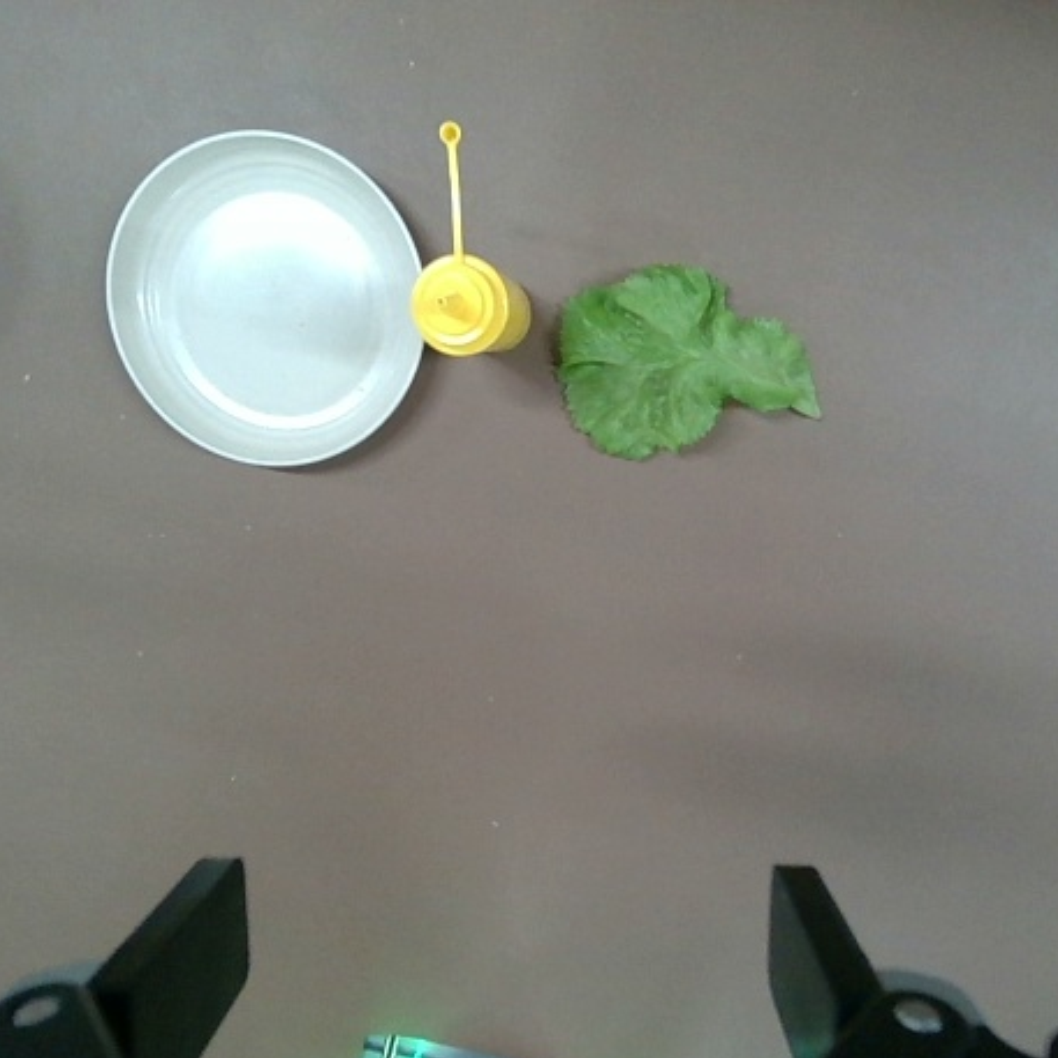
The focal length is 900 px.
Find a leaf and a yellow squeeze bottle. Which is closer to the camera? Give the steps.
Leaf: pixel (654, 348), depth: about 55.8 cm
Yellow squeeze bottle: pixel (468, 311), depth: about 42.2 cm
Compare the depths: 42.2 < 55.8
Answer: yellow squeeze bottle
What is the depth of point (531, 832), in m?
0.648
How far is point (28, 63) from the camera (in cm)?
54.3
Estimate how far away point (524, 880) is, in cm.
65.7
